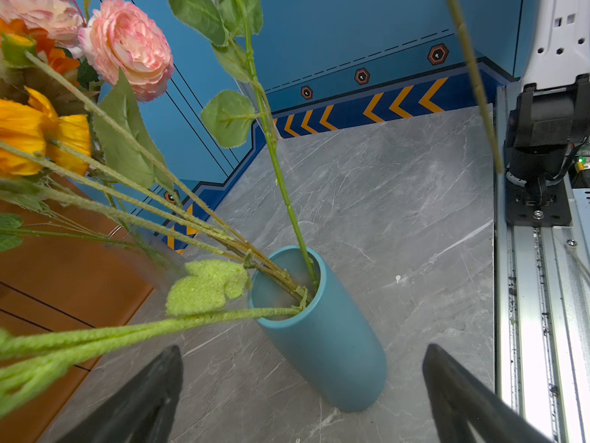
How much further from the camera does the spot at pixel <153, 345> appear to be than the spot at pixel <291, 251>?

30.9 cm.

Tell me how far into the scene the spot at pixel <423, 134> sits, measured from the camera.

59.1 cm.

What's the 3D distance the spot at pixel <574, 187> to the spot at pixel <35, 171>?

62.0 cm.

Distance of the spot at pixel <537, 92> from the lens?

29.7 cm.

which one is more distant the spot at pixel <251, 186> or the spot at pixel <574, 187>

The spot at pixel <251, 186>.

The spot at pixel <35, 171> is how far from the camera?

15.7 cm.

